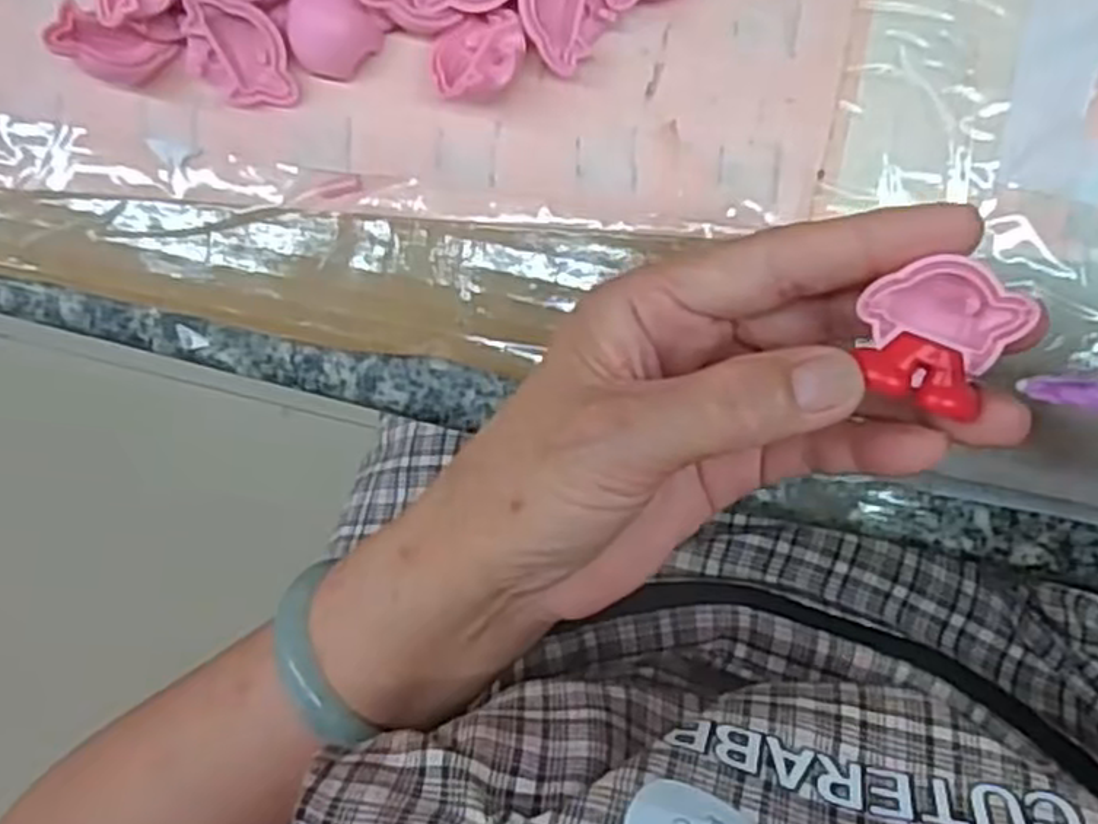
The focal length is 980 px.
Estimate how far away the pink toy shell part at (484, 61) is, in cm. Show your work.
Opposite edges: (430, 53), (524, 53)
Real size ≈ 2.8 cm
Size in pixels = 524 - 430 = 94 px
Depth = focal length * real size / size in pixels = 980 * 2.8 / 94 = 29.2 cm
